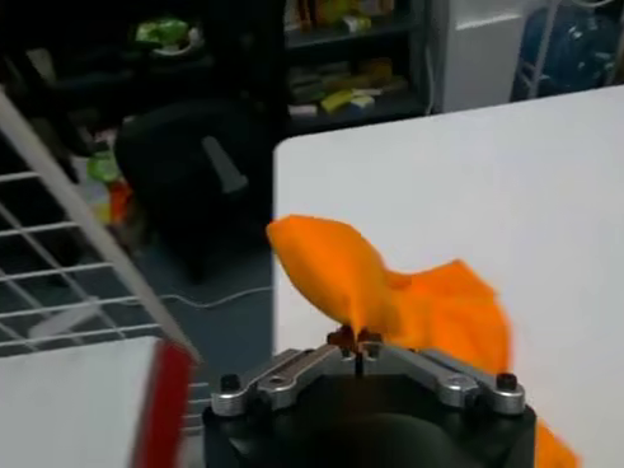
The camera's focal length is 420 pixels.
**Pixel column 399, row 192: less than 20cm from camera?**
no

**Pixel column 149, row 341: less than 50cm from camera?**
yes

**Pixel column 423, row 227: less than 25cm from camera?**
no

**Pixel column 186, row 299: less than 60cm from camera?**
no

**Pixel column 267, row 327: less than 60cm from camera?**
no

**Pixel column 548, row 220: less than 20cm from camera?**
no

